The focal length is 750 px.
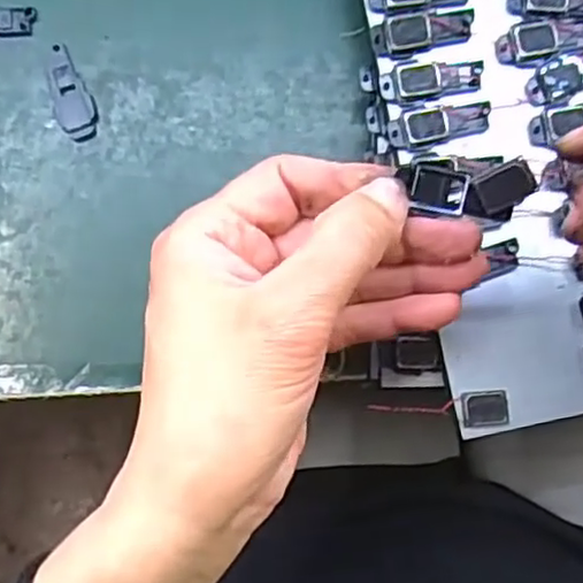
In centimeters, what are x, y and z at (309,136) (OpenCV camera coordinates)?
(0.8, -6.5, 31.9)

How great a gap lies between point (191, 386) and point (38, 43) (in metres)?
0.189

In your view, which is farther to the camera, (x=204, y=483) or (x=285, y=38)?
(x=285, y=38)

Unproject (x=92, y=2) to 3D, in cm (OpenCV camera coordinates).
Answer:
(-8.4, -12.2, 32.2)

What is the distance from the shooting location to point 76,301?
0.310 metres

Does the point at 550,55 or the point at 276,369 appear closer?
the point at 276,369

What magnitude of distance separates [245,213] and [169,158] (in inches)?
3.73

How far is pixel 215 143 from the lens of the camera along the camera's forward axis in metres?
0.320

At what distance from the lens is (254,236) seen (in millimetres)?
234

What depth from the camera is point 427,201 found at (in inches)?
9.29

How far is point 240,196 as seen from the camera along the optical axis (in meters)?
0.239

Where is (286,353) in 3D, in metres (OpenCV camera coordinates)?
(-0.001, 0.017, 0.206)

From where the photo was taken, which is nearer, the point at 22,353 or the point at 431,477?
the point at 22,353

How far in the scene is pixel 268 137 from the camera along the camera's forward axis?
1.047 ft

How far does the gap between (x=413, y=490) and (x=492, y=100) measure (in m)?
0.218

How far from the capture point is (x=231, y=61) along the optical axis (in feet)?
1.057

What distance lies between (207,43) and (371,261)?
155 millimetres

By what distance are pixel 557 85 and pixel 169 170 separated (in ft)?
0.520

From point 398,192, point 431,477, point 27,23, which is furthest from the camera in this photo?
point 431,477

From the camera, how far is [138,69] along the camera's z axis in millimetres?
321

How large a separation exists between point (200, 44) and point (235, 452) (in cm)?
19.0

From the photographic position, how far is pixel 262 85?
32.2 cm

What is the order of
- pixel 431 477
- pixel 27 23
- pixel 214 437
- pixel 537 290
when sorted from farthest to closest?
pixel 431 477 → pixel 27 23 → pixel 537 290 → pixel 214 437
